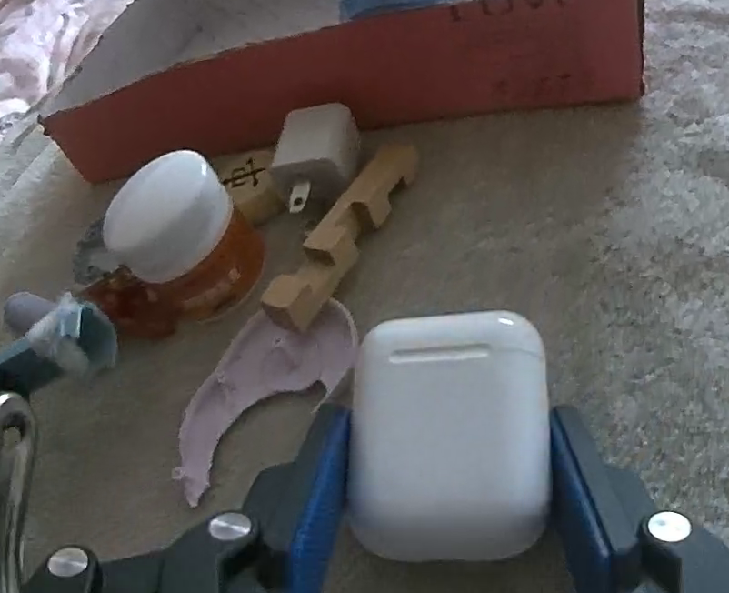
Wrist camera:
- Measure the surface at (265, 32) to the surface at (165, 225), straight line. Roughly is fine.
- 210 mm
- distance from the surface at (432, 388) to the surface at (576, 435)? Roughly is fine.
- 31 mm
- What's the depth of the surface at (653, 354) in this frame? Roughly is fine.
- 123 mm
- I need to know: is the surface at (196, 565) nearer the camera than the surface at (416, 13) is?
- Yes
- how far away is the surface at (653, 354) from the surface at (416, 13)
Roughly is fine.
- 127 mm
